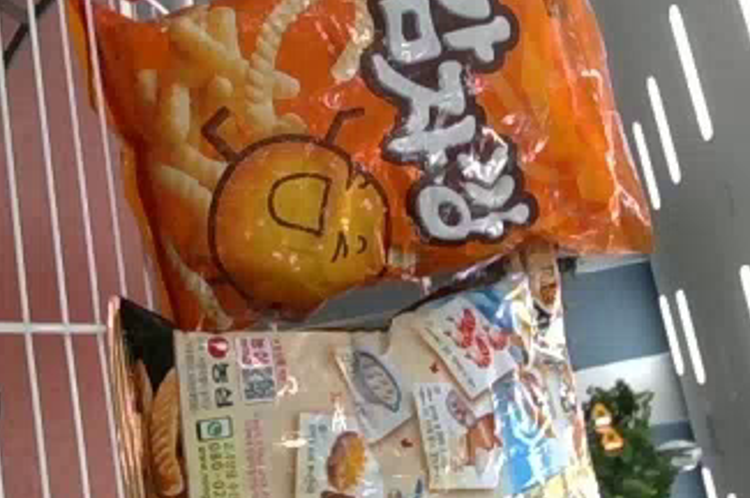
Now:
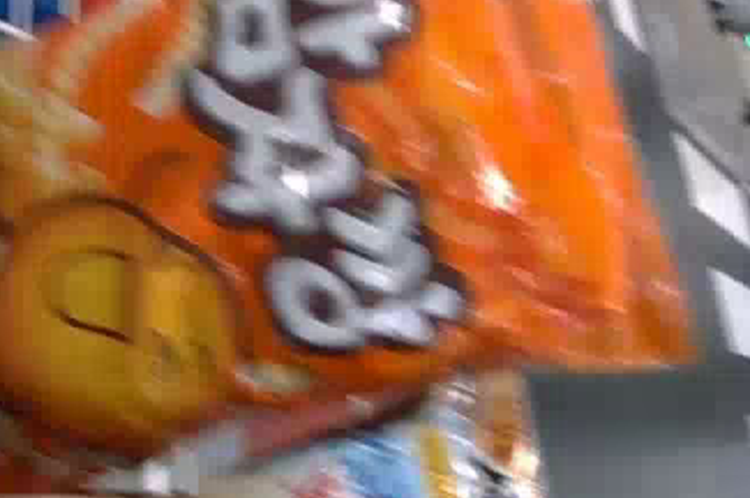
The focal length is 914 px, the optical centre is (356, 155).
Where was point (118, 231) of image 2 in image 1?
[321, 162]
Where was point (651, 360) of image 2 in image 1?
[623, 248]
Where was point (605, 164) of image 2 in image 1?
[607, 131]
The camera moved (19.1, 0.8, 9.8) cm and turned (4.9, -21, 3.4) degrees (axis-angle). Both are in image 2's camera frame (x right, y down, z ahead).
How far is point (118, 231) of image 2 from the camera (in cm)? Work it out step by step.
Same point in image 1: (321, 162)
Lens distortion: small
Without the rotation = (321, 162) rotated by (-4.9, 21, -3.4) degrees = (671, 236)
Parallax in x = 671 - 118 = 553 px
Pixels from centre = 671 - 356 = 315 px
Depth = (focal length * move right - pixels from centre * move ahead) / parallax = (914 * 19.1 - 315 * 9.8) / 553 = (17457.4 - 3087) / 553 = 14370.4 / 553 = 26.0 cm
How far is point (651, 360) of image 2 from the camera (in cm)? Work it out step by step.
Same point in image 1: (623, 248)
Lens distortion: small
Without the rotation = (623, 248) rotated by (-4.9, 21, -3.4) degrees = (1069, 326)
Parallax in x = 1069 - 651 = 418 px
Pixels from centre = 1069 - 356 = 713 px
Depth = (focal length * move right - pixels from centre * move ahead) / parallax = (914 * 19.1 - 713 * 9.8) / 418 = (17457.4 - 6987.4) / 418 = 10470 / 418 = 25.0 cm
